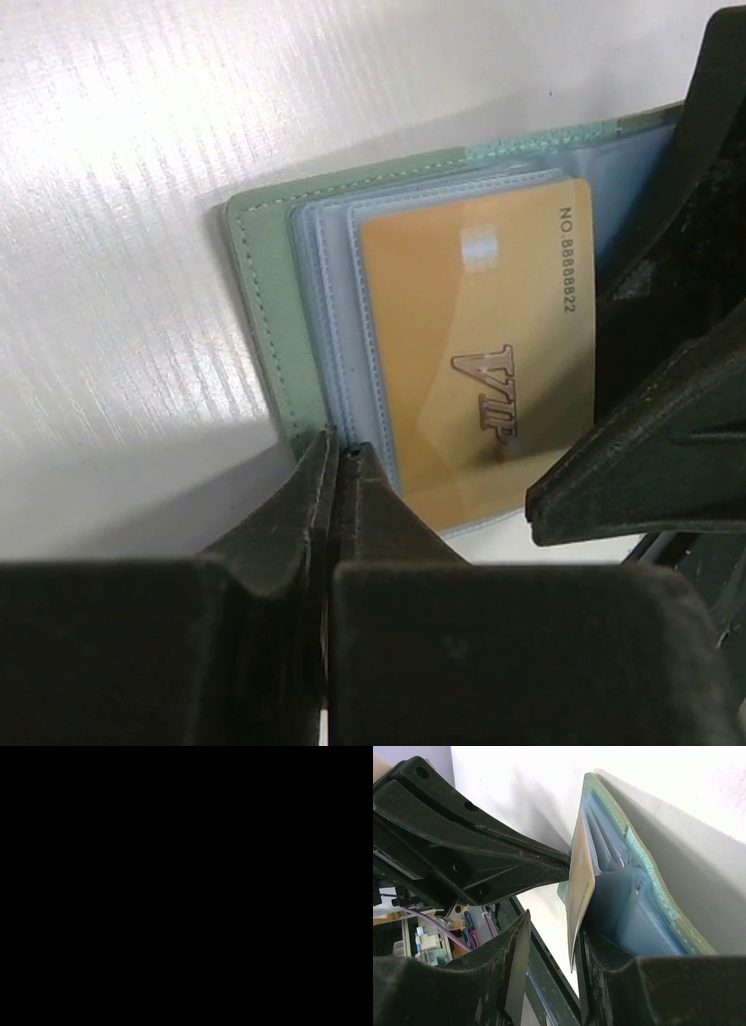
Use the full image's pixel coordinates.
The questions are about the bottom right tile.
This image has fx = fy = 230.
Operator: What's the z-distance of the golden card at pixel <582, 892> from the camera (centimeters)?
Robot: 12.0 centimeters
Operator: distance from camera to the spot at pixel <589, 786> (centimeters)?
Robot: 12.6 centimeters
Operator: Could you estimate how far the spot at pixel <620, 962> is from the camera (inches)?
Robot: 2.8 inches
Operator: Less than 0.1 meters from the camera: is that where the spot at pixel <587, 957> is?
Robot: yes
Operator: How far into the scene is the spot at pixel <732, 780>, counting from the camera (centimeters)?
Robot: 7.8 centimeters
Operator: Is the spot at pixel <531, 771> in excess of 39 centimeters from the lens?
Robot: no
